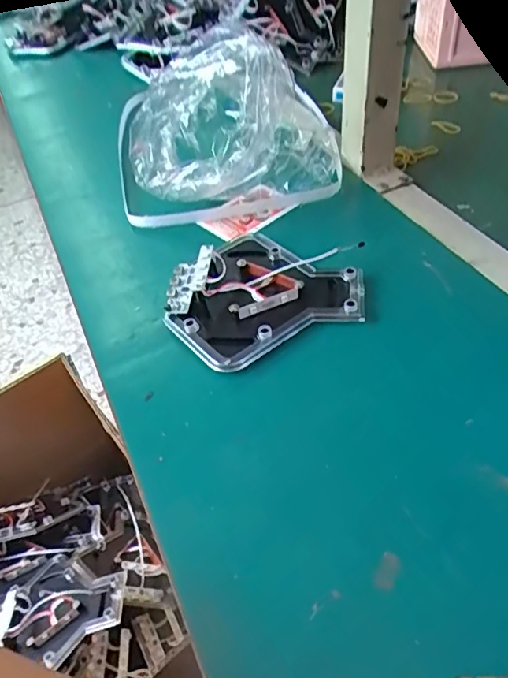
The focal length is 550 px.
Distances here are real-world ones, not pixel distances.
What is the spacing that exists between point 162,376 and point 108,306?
0.10 m

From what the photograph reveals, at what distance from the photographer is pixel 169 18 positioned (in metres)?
0.83

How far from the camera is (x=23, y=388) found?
2.312ft

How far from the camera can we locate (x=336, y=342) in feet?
1.29

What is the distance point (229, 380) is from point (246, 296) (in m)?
0.07

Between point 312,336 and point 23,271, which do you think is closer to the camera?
point 312,336

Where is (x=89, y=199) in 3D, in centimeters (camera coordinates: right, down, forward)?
(-17.9, -15.2, 59.5)

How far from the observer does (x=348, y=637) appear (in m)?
0.27

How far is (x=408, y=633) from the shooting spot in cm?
26.3

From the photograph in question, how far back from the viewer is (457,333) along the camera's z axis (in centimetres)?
39.2

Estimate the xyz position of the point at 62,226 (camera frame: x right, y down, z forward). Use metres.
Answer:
(-0.192, -0.112, 0.549)

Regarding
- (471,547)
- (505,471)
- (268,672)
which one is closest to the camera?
(268,672)

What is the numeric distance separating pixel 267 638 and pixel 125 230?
0.39 metres

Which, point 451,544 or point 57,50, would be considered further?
point 57,50

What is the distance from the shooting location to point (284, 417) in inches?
13.99

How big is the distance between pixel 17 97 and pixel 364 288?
0.72m

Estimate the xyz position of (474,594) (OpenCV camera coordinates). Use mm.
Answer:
(109, 126, 272)

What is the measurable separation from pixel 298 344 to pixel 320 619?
182 mm

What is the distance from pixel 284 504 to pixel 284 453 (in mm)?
34

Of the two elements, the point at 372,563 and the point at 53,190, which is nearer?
the point at 372,563

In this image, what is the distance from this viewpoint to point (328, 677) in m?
0.26

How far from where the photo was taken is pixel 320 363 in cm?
38.2

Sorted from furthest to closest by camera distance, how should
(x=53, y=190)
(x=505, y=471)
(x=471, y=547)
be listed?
(x=53, y=190)
(x=505, y=471)
(x=471, y=547)
